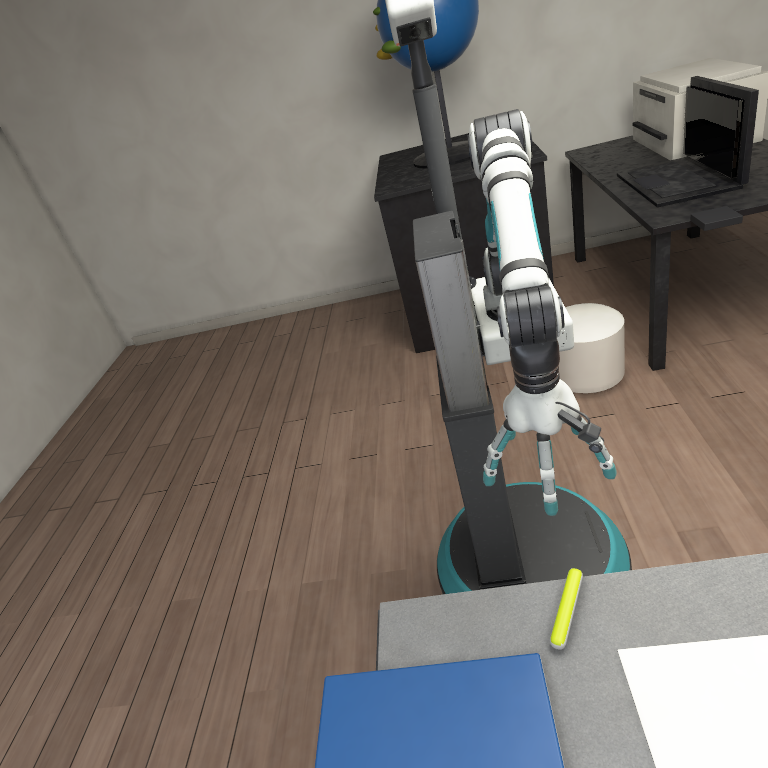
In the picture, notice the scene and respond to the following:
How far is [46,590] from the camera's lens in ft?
8.196

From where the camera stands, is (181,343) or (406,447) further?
(181,343)

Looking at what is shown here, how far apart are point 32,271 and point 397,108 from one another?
8.704ft

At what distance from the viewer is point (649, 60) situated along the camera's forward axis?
340.2 centimetres

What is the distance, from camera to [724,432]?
7.546ft

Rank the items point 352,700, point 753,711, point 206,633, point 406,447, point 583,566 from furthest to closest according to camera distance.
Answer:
point 406,447
point 206,633
point 583,566
point 352,700
point 753,711

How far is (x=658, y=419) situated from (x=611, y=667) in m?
1.743

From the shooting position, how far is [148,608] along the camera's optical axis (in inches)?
89.40

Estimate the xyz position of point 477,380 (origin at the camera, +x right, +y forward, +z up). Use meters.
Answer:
(0.216, 1.290, 0.008)

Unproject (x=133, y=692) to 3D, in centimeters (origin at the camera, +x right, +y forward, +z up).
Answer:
(-88.6, 197.3, -109.1)

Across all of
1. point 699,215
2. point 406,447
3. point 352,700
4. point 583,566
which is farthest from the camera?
point 406,447

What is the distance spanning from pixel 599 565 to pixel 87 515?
2494 mm

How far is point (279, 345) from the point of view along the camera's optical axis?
395.6 cm

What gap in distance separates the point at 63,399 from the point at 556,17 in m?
3.959

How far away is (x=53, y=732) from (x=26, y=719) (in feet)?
0.497

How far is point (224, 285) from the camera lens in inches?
169.32

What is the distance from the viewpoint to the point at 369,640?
75.50 inches

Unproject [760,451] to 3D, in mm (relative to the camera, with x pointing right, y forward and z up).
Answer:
(1469, 2176, -263)

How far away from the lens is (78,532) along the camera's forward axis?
109.46 inches

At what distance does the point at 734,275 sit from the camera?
128.65 inches

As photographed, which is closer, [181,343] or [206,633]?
[206,633]

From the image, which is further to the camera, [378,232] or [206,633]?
[378,232]

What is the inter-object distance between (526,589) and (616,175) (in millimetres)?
2578
